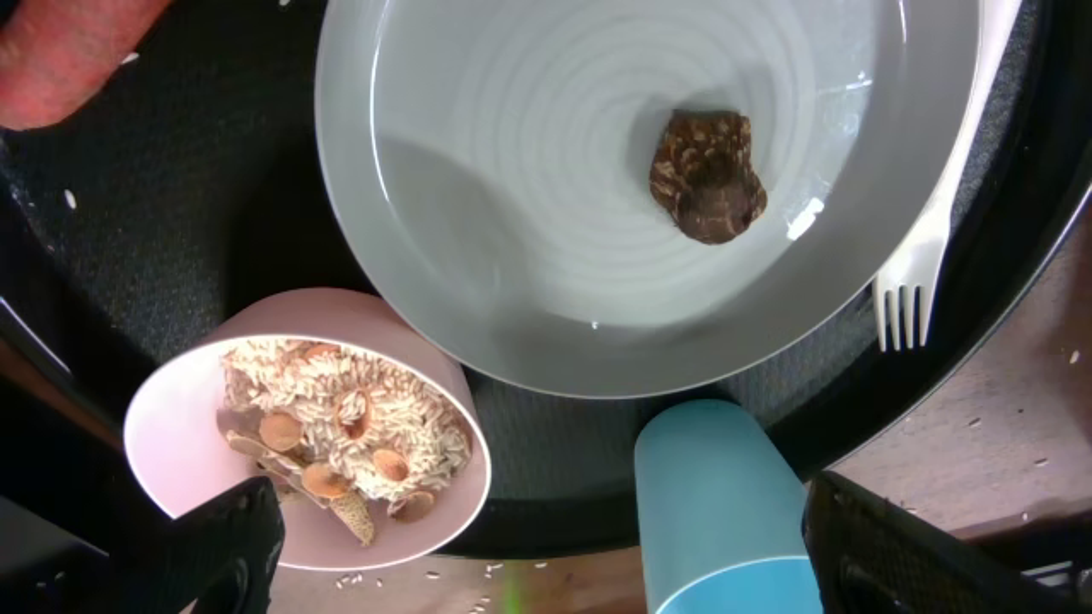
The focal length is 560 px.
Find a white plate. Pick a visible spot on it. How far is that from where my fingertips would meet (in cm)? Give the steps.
Where the fingertips would meet: at (541, 503), depth ≈ 9.5 cm
White plate: at (563, 203), depth ≈ 18.6 cm
Ahead = object depth - fingertip depth = 18.6 - 9.5 = 9.1 cm
Right of the fingertips ≈ 0.6 cm
Down from the fingertips ≈ -6.9 cm
Straight-line distance = sqrt(ahead^2 + right^2 + down^2) = sqrt(9.1^2 + 0.6^2 + (-6.9)^2) = 11.4 cm
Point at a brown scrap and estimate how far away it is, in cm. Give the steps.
Position in the image: (707, 171)
Opposite edges: (690, 112), (719, 243)
Size in pixels = sqrt((719 - 690)^2 + (243 - 112)^2) = 134 px
Real size ≈ 4.1 cm
Distance = focal length * real size / size in pixels = 560 * 4.1 / 134 = 17.1 cm
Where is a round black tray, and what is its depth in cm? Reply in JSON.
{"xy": [188, 239], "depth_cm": 18.6}
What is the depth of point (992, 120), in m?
0.177
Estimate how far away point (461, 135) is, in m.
0.169
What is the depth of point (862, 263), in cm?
18.9
